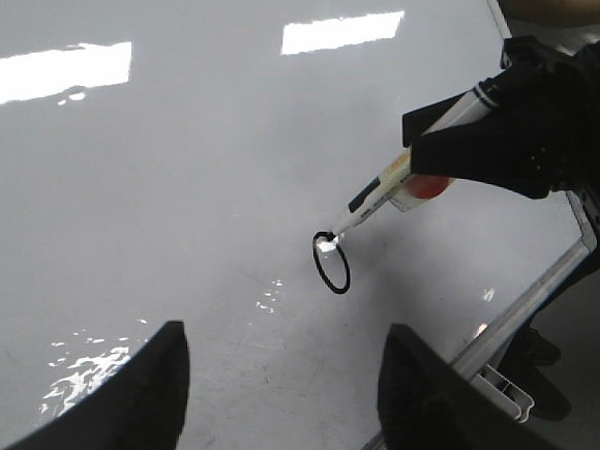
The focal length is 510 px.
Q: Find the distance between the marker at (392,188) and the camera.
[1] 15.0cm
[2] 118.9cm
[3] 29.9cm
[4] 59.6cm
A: [3]
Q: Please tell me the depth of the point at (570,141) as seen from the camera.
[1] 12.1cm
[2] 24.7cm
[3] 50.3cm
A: [2]
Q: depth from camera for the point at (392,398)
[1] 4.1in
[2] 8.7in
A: [1]
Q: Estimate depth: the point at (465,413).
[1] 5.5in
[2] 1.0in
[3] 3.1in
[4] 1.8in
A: [3]
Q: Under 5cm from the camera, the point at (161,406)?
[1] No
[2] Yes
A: [1]
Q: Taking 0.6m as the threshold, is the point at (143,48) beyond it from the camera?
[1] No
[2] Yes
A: [1]
